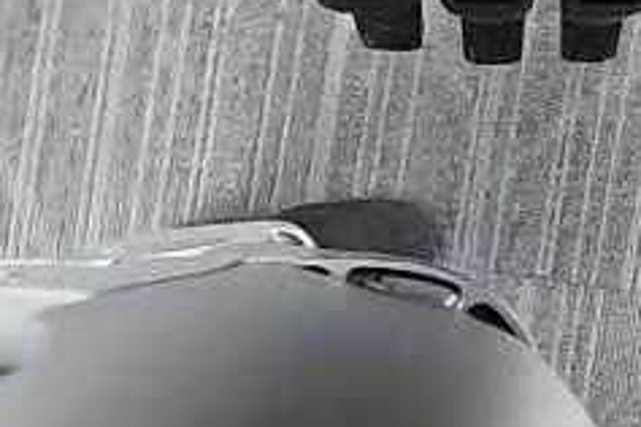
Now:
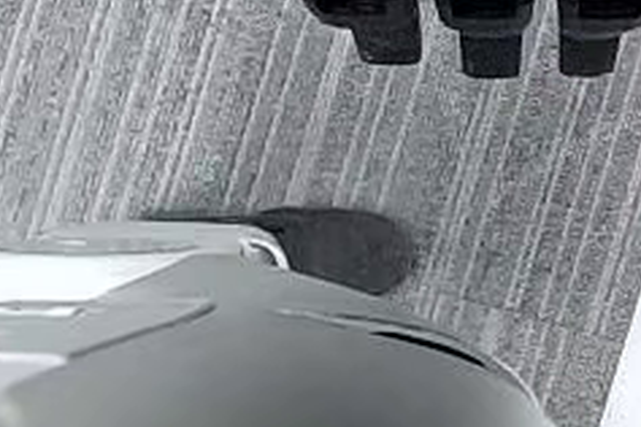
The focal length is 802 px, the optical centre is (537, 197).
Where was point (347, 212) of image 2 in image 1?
[367, 201]
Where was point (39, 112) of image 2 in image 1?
[65, 144]
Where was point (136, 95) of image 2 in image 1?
[153, 115]
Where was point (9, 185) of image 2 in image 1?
[48, 218]
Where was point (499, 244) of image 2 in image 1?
[521, 213]
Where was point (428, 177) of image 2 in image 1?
[443, 155]
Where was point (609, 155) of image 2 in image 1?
[622, 111]
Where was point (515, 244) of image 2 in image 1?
[539, 213]
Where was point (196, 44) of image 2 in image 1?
[202, 57]
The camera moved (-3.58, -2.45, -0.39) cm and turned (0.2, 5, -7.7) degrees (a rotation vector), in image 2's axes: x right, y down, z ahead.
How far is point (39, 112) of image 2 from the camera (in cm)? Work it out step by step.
Match in image 1: (65, 144)
Lens distortion: small
Without the rotation = (65, 144) rotated by (-0.2, -5, 7.7) degrees = (-22, 73)
Parallax in x = -22 - 39 = -61 px
Pixels from centre = -22 - 537 = -559 px
Depth = (focal length × move right - pixels from centre × move ahead) / parallax = (802 × (-3.58) - (-559) × (-0.39)) / (-61) = (-2871.16 - 218.01) / (-61) = -3089.17 / (-61) = 50.6 cm
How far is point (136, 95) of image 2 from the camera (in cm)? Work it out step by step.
Match in image 1: (153, 115)
Lens distortion: small
Without the rotation = (153, 115) rotated by (-0.2, -5, 7.7) degrees = (79, 56)
Parallax in x = 79 - 136 = -57 px
Pixels from centre = 79 - 537 = -458 px
Depth = (focal length × move right - pixels from centre × move ahead) / parallax = (802 × (-3.58) - (-458) × (-0.39)) / (-57) = (-2871.16 - 178.62) / (-57) = -3049.78 / (-57) = 53.5 cm
